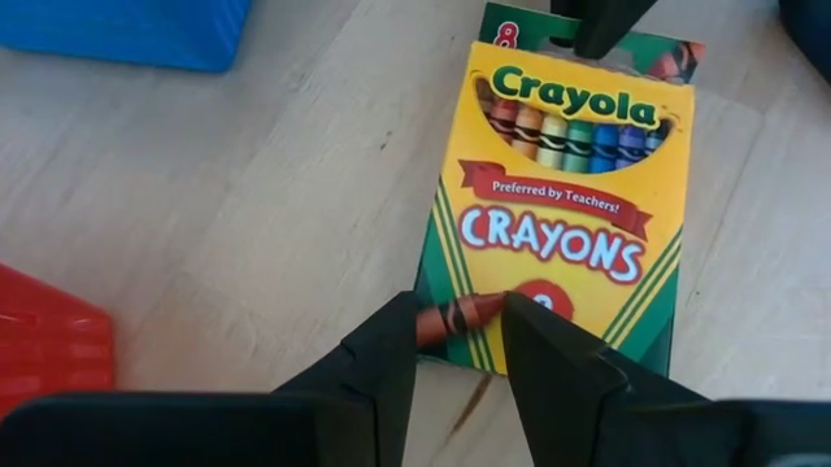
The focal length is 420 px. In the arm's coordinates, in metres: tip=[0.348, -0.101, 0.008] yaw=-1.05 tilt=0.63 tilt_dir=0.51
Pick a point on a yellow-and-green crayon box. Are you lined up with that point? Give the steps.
Yellow-and-green crayon box: pixel (565, 209)
Spot straight below the gripper: (457, 311)
Error right in the picture ≈ 0.031 m
Error up in the picture ≈ 0.027 m
Picture right, in the arm's axes = (cos(yaw), sin(yaw)) = (cos(-1.05), sin(-1.05)) = (0.498, -0.867)
Picture up, in the arm's axes = (-sin(yaw), cos(yaw)) = (0.867, 0.498)
Move = error right × picture right + error up × picture up = 0.031 × (0.498, -0.867) + 0.027 × (0.867, 0.498) = (0.039, -0.013) m
Target = tip + move = (0.348, -0.101) + (0.039, -0.013) = (0.387, -0.114) m
Length of the move = √(0.039² + (-0.013)²) = 0.041 m
Lined up (within 0.02 m)? 0.041 ≥ 0.02, so no
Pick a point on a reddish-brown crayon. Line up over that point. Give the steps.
Reddish-brown crayon: pixel (457, 315)
Spot straight below the gripper: (457, 311)
Error right in the picture ≈ 0.000 m
Error up in the picture ≈ -0.001 m
Picture right, in the arm's axes = (cos(yaw), sin(yaw)) = (cos(-1.05), sin(-1.05)) = (0.498, -0.867)
Picture up, in the arm's axes = (-sin(yaw), cos(yaw)) = (0.867, 0.498)
Move = error right × picture right + error up × picture up = 0.000 × (0.498, -0.867) + (-0.001) × (0.867, 0.498) = (-0.001, 0.000) m
Target = tip + move = (0.348, -0.101) + (-0.001, 0.000) = (0.347, -0.101) m
Length of the move = √((-0.001)² + 0.000²) = 0.001 m
Lined up before moving (within 0.02 m)? 0.001 < 0.02, so yes
